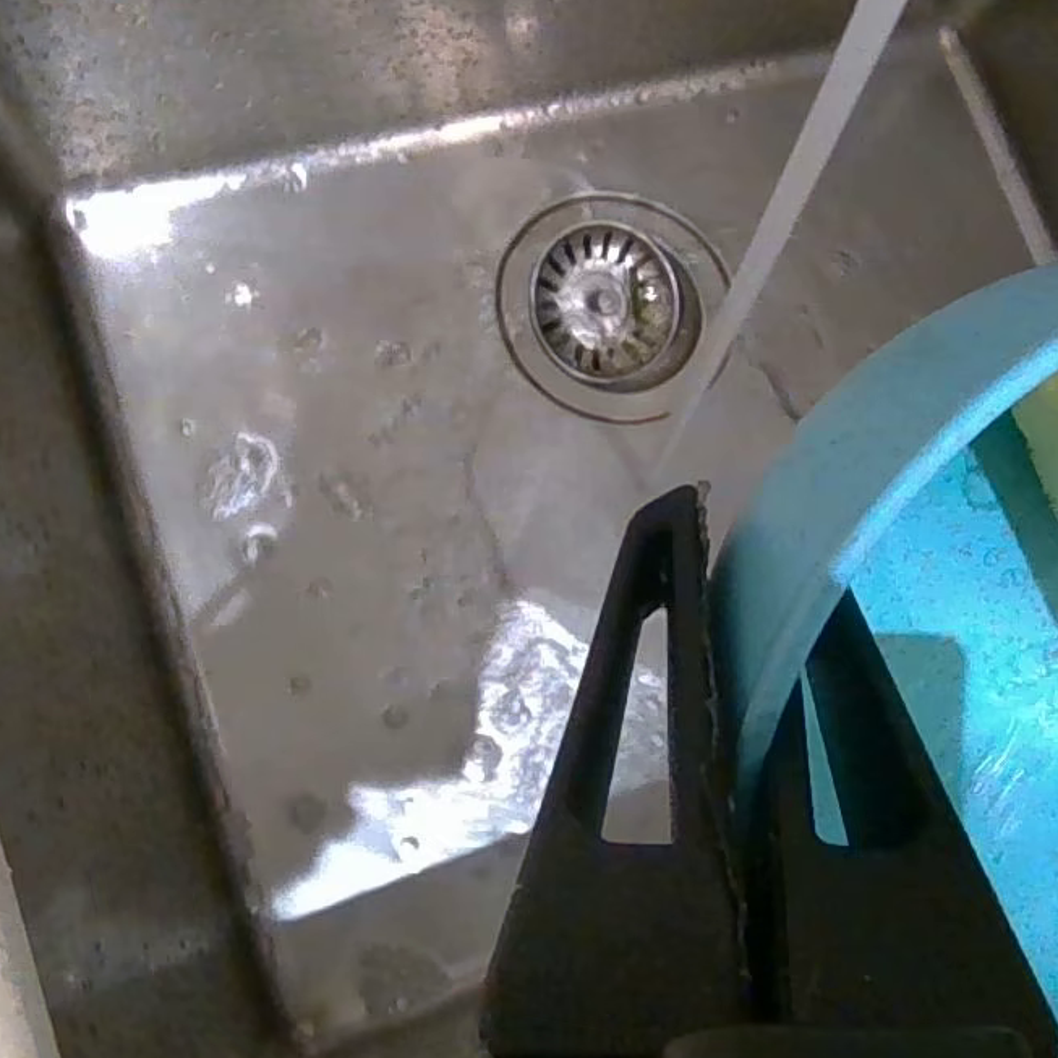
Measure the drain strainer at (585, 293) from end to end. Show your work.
Real size ≈ 9.8 cm
Edge pixels: (503, 256), (693, 343)
Apparent size = √((693 - 503)² + (343 - 256)²) = 209 px
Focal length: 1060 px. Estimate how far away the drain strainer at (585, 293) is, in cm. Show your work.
Distance = focal length · real size / apparent size = 1060 · 9.8 / 209 = 49.7 cm
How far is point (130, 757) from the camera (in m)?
0.338
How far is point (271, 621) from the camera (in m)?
0.437
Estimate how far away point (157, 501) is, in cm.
43.7
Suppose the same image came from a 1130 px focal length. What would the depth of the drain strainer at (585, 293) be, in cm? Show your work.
Distance = focal length · real size / apparent size = 1130 · 9.8 / 209 = 53.0 cm
